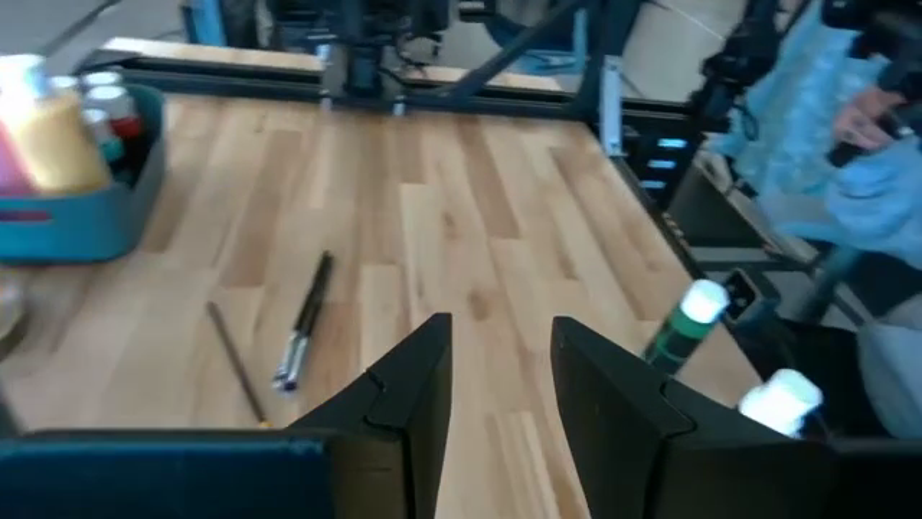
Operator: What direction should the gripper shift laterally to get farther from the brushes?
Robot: right
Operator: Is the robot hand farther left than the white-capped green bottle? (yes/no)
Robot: yes
